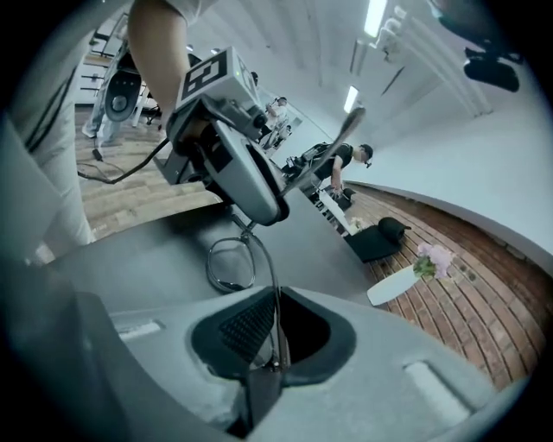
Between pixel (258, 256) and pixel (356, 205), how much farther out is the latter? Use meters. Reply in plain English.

Approximately 1.927 m.

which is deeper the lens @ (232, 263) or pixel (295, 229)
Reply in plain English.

Pixel (295, 229) is farther.

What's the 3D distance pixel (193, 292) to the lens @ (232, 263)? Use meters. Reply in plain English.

They're about 0.049 m apart.

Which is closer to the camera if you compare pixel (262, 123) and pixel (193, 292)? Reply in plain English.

Pixel (193, 292), I think.

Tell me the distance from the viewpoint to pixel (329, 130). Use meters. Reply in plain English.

Approximately 3.755 m.

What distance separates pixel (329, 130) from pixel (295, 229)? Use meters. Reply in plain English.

Close to 4.956 m.

